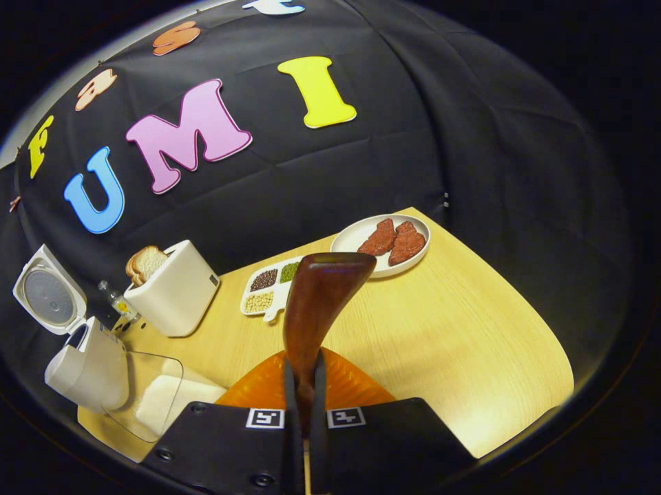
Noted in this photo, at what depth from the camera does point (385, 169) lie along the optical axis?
2.037 feet

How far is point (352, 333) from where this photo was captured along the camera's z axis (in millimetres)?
276

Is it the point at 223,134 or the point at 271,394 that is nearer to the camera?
the point at 271,394

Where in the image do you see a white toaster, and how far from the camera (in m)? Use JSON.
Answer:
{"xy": [174, 295], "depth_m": 0.356}

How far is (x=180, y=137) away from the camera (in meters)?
0.439

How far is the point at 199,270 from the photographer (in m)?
0.455

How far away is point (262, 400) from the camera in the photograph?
0.237 ft

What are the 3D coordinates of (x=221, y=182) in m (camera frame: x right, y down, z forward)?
(-0.298, -0.209, 0.536)

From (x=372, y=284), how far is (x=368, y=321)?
0.262 feet

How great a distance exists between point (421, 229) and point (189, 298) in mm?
500

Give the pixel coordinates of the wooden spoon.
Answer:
[315,302]

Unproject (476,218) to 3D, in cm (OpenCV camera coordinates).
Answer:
(51.1, -11.5, 63.8)

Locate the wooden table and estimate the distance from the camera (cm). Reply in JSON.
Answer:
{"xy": [446, 323], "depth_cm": 23.3}

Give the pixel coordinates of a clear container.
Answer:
(150, 402)

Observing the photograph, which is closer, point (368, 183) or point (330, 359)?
point (330, 359)

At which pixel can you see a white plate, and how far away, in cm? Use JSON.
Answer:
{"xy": [352, 238], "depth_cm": 47.2}

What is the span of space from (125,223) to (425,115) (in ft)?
3.554

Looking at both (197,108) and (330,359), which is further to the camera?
(197,108)

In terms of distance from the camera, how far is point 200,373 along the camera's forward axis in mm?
268

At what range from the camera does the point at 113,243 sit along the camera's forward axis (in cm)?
51.5

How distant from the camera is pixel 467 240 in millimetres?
717

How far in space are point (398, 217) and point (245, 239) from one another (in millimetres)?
444
